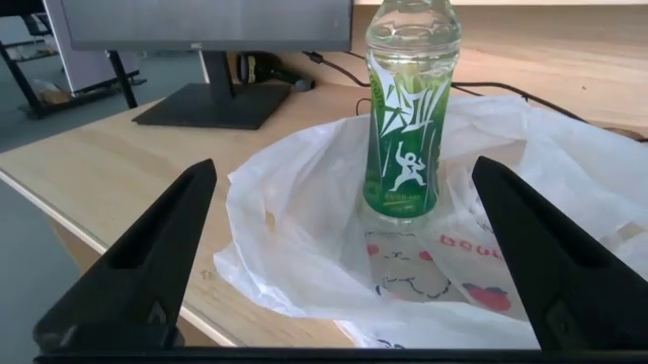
In camera coordinates, the bottle at pixel (408, 131) has a depth of 25 cm.
Measured in 3D, the distance from point (427, 181) to point (112, 334) is 26 cm.
The distance from the camera to the bag at pixel (294, 233) is 25 cm.
From the viewpoint of this photo, point (112, 334) is 6 cm away.
From the lens, point (427, 181) is about 28 cm away.
